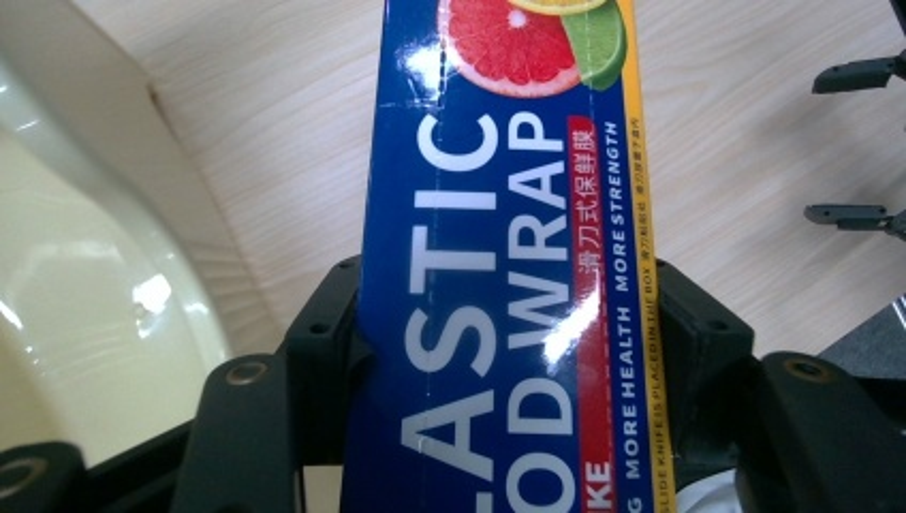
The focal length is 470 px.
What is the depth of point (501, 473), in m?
0.075
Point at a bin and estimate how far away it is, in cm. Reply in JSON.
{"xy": [84, 278], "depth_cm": 28.6}
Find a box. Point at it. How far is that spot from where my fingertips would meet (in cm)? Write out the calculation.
Where the fingertips would meet: pixel (492, 287), depth ~ 11.4 cm
Box: pixel (503, 257), depth ~ 8.5 cm
Ahead = object depth - fingertip depth = 8.5 - 11.4 = -2.9 cm
Right of the fingertips ~ 0.0 cm
Down from the fingertips ~ -0.7 cm
Straight-line distance = sqrt(ahead**2 + right**2 + down**2) = sqrt((-2.9)**2 + 0.0**2 + (-0.7)**2) = 3.0 cm
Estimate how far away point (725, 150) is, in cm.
36.4
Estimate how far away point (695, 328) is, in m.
0.075
